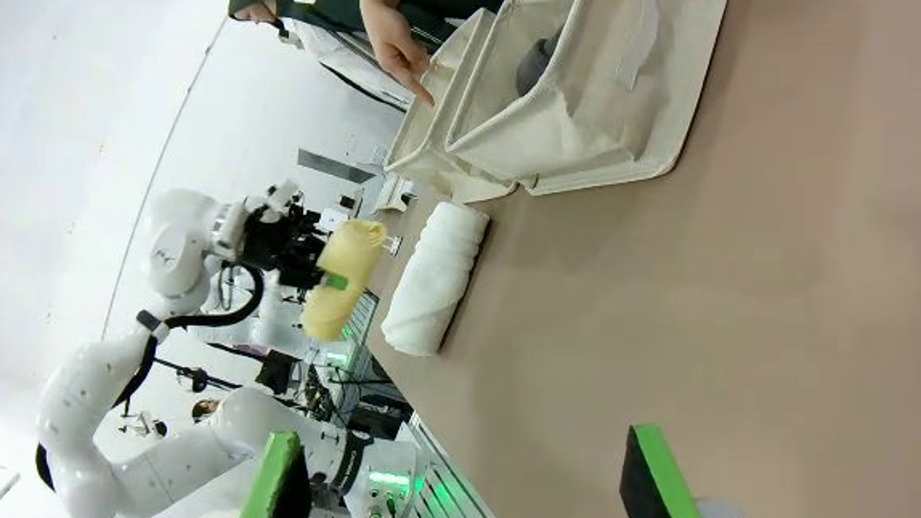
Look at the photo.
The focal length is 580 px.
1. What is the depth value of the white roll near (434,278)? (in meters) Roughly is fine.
around 0.75 meters
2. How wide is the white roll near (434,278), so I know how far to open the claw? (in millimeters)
around 82 millimeters
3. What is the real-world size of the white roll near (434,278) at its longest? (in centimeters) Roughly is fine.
around 21 centimeters
